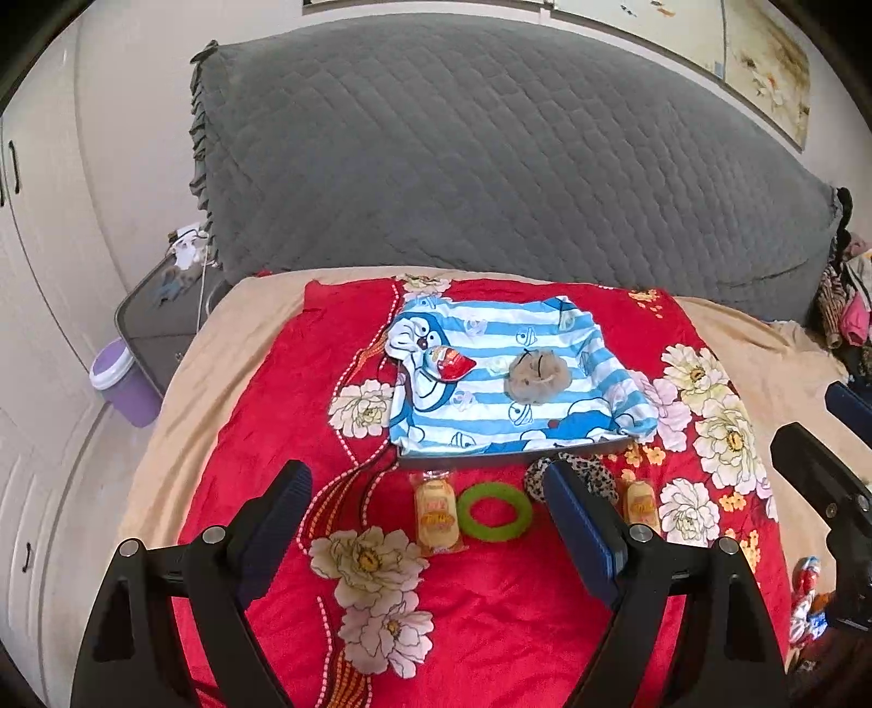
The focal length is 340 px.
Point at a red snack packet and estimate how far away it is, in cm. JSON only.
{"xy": [450, 364], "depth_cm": 45.2}
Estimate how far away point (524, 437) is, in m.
0.41
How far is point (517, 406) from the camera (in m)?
0.45
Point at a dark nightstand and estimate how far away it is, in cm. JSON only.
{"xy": [158, 322], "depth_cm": 70.3}
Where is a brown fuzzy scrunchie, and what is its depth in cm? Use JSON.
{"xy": [537, 376], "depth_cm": 44.2}
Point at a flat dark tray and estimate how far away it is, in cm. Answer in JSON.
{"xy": [507, 458], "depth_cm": 37.5}
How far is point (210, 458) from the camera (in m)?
0.36
